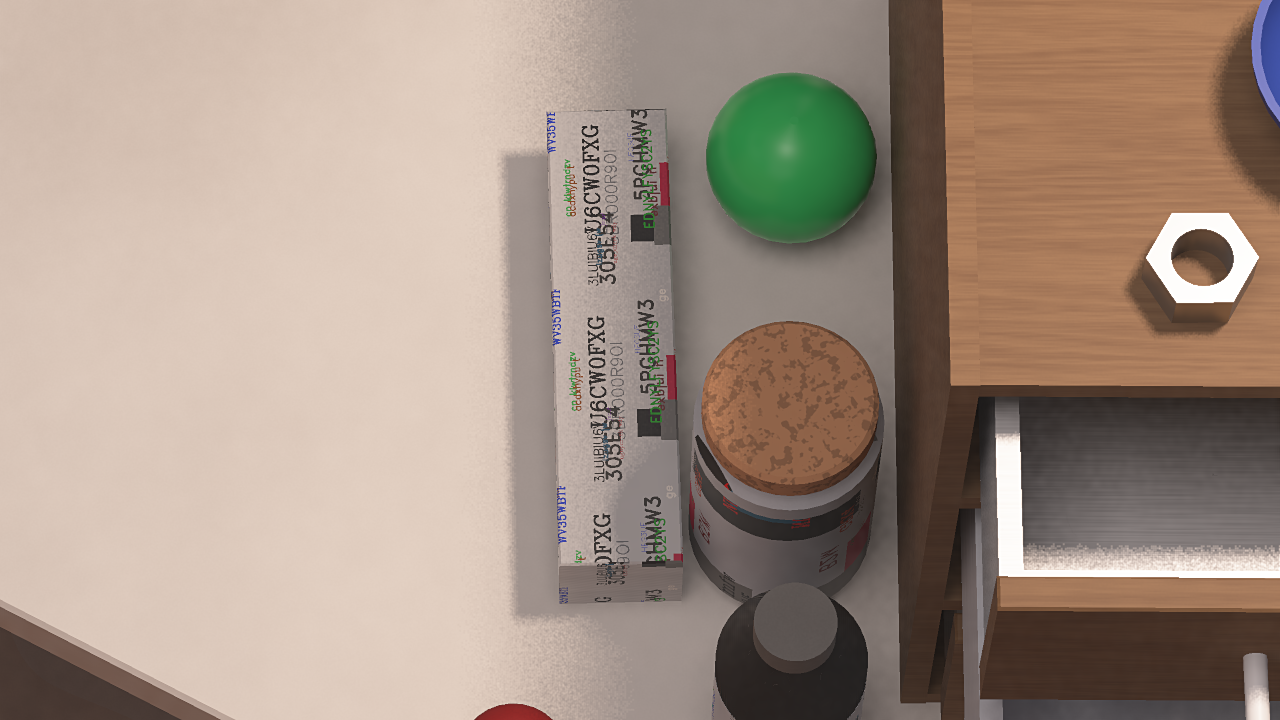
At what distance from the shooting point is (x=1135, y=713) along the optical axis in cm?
193.9

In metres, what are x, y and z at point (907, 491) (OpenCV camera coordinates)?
(0.100, 0.049, 2.020)

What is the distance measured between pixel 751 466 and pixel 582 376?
0.13 m

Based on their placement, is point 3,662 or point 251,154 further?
point 3,662

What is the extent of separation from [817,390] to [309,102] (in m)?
0.29

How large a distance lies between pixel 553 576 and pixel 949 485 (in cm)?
26.7

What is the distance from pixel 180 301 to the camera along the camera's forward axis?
212.3cm

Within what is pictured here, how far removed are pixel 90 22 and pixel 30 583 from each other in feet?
0.79

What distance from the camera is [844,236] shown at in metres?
2.14

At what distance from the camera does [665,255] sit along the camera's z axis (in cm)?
208.6

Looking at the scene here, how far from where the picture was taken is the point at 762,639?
1.94 m

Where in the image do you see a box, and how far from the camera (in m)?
(614, 357), 2.069 m

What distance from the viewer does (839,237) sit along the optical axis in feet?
7.01

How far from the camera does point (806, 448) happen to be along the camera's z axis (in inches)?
77.15

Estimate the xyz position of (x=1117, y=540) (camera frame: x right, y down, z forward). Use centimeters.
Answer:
(16.4, 6.2, 185.8)

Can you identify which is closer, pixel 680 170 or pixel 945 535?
pixel 945 535

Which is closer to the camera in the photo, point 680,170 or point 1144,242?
point 1144,242

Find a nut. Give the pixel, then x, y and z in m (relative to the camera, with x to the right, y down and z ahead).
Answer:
[1208,239], at (0.187, -0.040, 1.785)

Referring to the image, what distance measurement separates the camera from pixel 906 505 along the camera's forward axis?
202.6cm
